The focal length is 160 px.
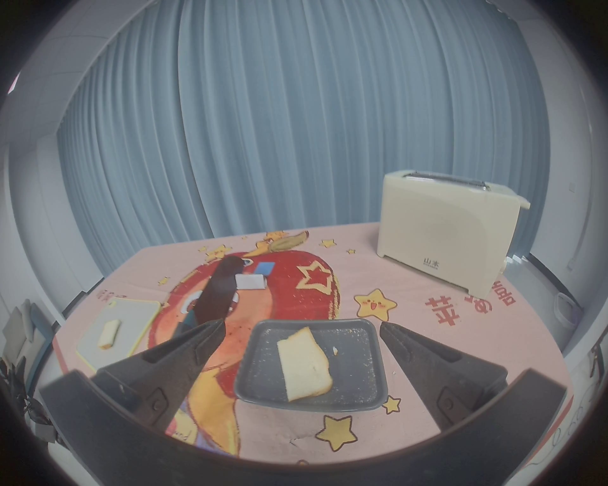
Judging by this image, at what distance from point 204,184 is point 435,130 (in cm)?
139.5

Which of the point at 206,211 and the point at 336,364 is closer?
the point at 336,364

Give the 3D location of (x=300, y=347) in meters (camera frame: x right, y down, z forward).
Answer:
(-0.004, 0.112, 0.159)

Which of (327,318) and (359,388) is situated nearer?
(359,388)

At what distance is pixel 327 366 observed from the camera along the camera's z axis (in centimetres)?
14.3

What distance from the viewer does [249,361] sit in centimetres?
16.2

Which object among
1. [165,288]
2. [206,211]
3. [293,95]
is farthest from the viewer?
[206,211]

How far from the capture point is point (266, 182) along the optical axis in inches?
35.35

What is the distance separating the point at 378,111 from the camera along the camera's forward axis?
2.182ft

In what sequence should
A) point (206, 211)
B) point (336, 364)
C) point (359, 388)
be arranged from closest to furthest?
point (359, 388) → point (336, 364) → point (206, 211)

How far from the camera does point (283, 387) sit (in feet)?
0.45

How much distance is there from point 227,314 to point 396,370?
247 mm

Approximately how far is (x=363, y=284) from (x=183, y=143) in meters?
1.21

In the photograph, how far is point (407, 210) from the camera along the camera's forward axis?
0.765 ft

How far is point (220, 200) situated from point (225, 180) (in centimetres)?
14.2

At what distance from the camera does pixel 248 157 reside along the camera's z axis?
0.85m

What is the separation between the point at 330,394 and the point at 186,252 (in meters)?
0.55

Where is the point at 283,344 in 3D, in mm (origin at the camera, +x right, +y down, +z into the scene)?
(-23, 111, 163)

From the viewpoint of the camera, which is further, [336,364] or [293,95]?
[293,95]

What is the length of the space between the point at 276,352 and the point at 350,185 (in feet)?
2.94

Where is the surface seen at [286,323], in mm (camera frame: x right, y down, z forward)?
(-23, 106, 205)

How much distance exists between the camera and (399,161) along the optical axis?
0.77m

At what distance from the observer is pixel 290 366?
5.51 inches
